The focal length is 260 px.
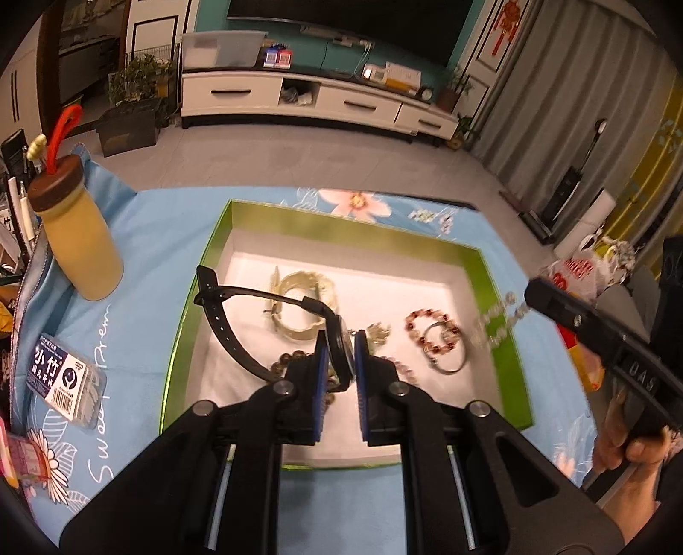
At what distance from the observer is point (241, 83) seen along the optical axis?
3.722 ft

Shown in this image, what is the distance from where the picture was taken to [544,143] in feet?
4.99

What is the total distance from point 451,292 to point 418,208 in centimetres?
17.5

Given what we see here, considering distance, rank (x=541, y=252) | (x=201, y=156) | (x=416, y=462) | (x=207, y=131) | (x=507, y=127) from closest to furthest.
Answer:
(x=416, y=462) < (x=201, y=156) < (x=207, y=131) < (x=541, y=252) < (x=507, y=127)

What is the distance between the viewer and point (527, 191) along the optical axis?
71.56 inches

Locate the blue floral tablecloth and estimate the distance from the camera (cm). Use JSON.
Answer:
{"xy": [141, 239], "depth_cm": 24.3}

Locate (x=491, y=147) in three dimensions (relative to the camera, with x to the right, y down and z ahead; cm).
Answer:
(148.4, -122.0, 207.7)

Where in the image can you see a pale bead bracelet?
(497, 316)

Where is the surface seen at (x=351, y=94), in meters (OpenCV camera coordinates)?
(0.068, -1.132, 1.416)

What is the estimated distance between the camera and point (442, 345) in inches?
10.43

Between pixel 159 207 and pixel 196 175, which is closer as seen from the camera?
pixel 159 207

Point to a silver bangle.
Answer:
[448,361]

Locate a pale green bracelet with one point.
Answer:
[305, 295]

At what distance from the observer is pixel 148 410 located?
0.15 meters

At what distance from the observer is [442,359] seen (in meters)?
0.25

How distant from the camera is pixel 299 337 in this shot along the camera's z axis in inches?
8.55

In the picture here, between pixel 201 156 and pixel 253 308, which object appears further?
pixel 201 156

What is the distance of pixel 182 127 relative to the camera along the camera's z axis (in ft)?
4.07

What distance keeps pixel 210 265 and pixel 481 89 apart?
2.75 meters

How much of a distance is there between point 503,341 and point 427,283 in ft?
0.41

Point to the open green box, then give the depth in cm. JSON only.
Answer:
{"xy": [485, 281], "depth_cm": 25.7}

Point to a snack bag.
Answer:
(574, 273)
